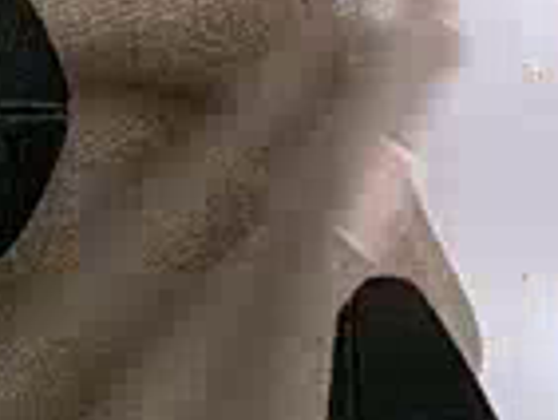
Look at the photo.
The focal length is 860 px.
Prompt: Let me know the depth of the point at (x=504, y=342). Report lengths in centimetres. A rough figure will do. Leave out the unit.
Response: 43

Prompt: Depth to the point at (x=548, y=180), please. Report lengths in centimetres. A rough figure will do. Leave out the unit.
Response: 43

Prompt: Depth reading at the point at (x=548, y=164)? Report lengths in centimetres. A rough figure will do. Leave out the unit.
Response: 43

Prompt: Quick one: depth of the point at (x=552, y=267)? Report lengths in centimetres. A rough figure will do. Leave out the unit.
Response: 46

